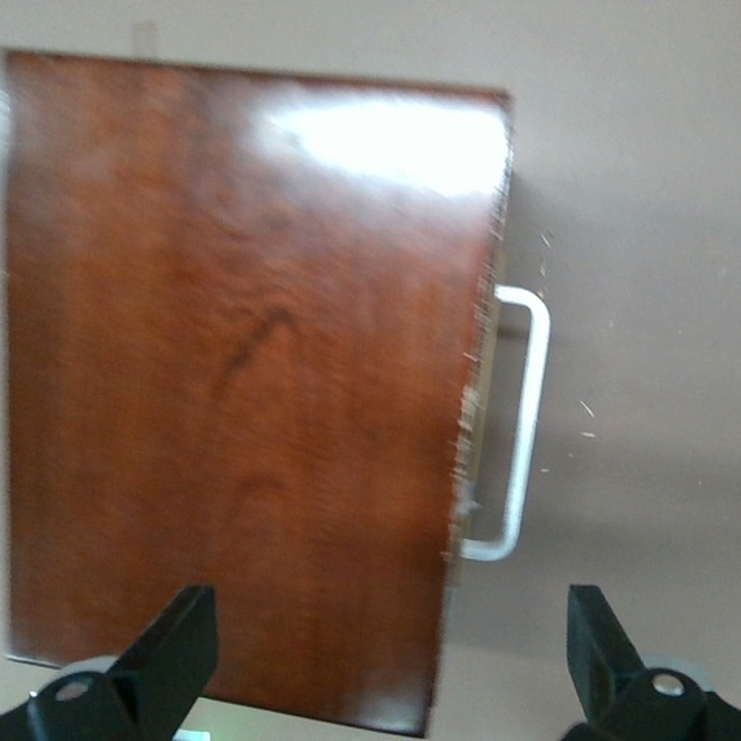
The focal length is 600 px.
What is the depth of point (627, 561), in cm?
51.8
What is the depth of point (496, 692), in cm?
55.3
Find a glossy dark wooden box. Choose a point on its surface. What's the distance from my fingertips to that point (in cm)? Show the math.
Where the fingertips would meet: at (391, 603), depth ≈ 16.4 cm
Glossy dark wooden box: at (240, 402), depth ≈ 31.3 cm
Ahead = object depth − fingertip depth = 31.3 − 16.4 = 14.9 cm
Right of the fingertips ≈ -8.9 cm
Down from the fingertips ≈ -4.9 cm
Distance = √(ahead² + right² + down²) = √(14.9² + (-8.9)² + (-4.9)²) = 18.0 cm
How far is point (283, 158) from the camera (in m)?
0.29
